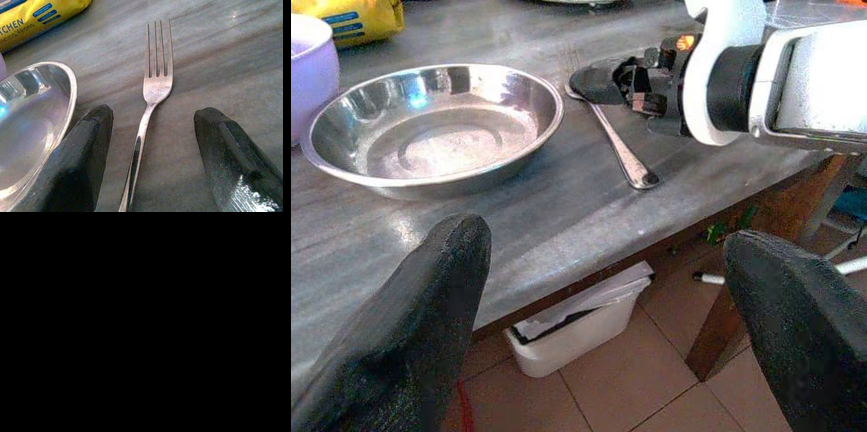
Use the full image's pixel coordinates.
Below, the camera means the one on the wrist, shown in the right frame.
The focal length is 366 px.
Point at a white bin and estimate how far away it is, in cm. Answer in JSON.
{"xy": [574, 320], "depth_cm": 71.3}
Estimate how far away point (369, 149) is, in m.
0.24
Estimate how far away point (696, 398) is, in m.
0.81
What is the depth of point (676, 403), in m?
0.81
